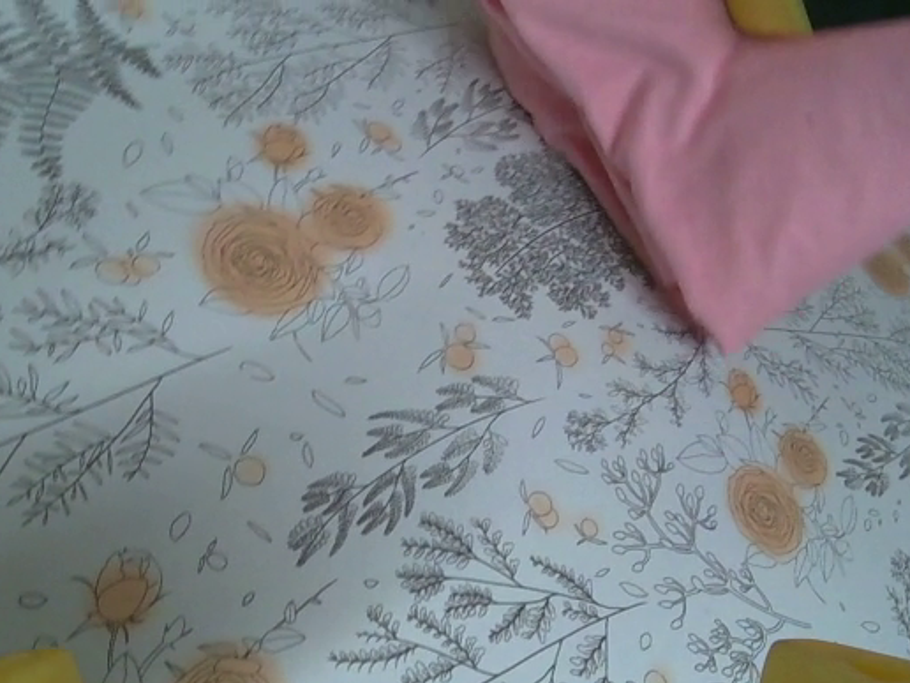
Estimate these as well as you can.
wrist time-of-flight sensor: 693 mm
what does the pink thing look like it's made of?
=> it looks like soft fabric.
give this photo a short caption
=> pink cloth on a floral surface
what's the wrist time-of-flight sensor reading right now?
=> it's reading 693 mm.
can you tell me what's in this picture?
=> a folded piece of pink fabric lies on a pale surface printed with orange flowers and grey leafy sprigs, with bits of yellow at the edges of the view.
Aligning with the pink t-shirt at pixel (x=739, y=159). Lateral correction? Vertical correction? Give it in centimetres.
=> right by 12.4 cm and up by 4.9 cm
